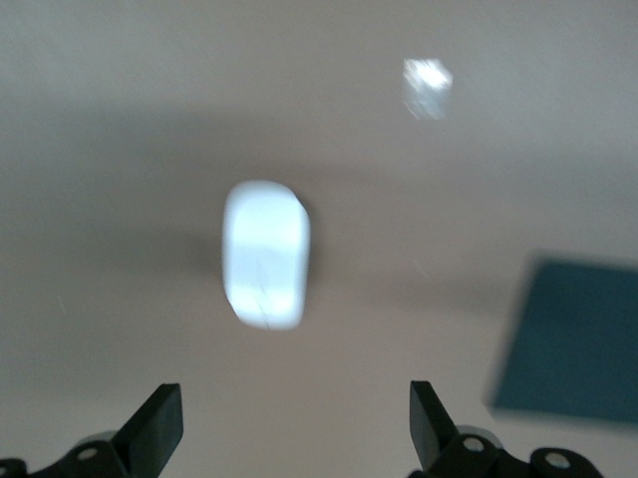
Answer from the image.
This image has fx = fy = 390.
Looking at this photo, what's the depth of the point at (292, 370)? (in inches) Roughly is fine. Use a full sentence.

The estimated depth of the point at (292, 370) from the camera is 14 inches.

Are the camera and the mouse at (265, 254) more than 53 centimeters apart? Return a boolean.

False

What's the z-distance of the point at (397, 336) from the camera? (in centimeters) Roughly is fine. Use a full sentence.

The point at (397, 336) sits 34 centimeters from the camera.

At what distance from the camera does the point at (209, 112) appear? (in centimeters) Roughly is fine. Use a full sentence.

The estimated depth of the point at (209, 112) from the camera is 28 centimeters.

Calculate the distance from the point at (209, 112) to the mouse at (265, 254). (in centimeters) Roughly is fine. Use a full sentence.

The direct distance between the point at (209, 112) and the mouse at (265, 254) works out to 11 centimeters.

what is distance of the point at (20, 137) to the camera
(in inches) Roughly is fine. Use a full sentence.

The distance between the lens and the point at (20, 137) is 11 inches.

